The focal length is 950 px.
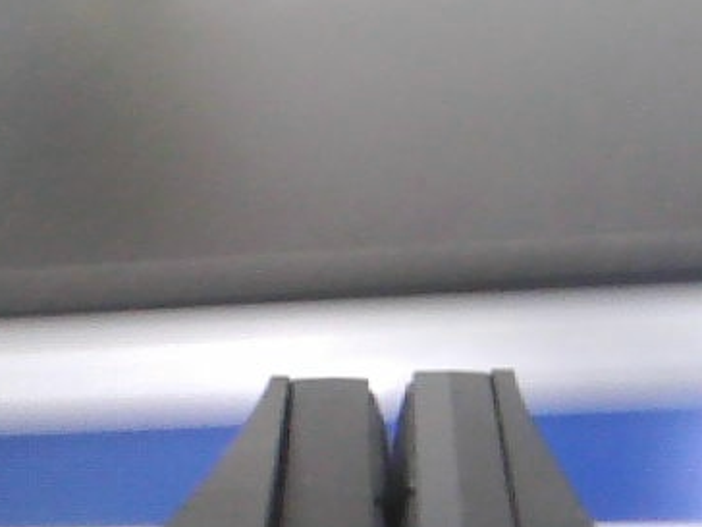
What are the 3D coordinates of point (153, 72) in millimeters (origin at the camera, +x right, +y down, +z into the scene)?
(-102, -99, 493)

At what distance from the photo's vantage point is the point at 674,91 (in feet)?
1.299

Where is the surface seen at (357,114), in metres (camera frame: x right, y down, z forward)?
(0.003, -0.067, 0.425)

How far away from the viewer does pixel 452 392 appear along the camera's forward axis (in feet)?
0.361

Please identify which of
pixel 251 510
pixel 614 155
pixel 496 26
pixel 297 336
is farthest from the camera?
pixel 496 26

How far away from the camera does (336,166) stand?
39.2 centimetres

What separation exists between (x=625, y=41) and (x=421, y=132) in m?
0.115

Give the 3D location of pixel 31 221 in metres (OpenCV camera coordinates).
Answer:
(-0.130, -0.018, 0.394)

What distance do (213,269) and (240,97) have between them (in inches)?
5.30

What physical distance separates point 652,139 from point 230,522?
1.045 ft

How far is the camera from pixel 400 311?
1.110 feet

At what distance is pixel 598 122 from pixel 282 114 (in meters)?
0.143

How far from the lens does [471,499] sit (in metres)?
0.093

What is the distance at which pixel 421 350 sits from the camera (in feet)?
1.077

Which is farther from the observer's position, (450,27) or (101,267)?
(450,27)

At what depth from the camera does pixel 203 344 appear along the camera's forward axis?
1.128 ft

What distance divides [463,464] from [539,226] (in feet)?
0.785

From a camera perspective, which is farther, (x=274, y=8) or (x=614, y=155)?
(x=274, y=8)

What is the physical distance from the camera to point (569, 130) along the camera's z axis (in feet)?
1.264

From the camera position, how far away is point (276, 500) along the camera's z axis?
95 mm

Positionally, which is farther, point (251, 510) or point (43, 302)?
point (43, 302)

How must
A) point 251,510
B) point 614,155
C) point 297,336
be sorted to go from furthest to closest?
point 614,155
point 297,336
point 251,510

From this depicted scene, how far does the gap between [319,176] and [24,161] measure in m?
0.146
